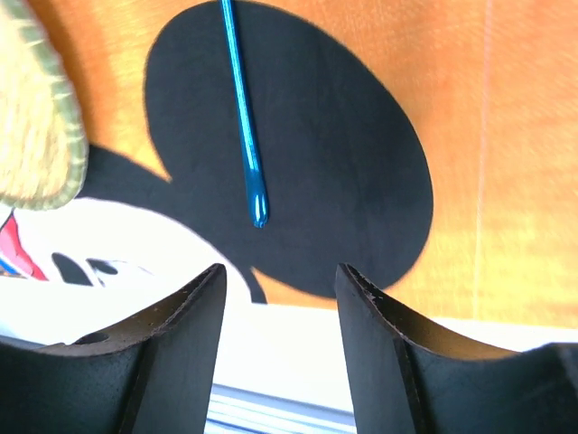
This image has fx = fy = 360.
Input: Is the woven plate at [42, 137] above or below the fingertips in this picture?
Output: above
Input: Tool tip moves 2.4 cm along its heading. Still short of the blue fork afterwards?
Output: yes
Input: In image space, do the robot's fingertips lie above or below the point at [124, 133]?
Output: below
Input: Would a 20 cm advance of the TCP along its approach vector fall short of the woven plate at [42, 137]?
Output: no
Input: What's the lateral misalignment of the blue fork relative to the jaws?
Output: 1.2 cm to the left
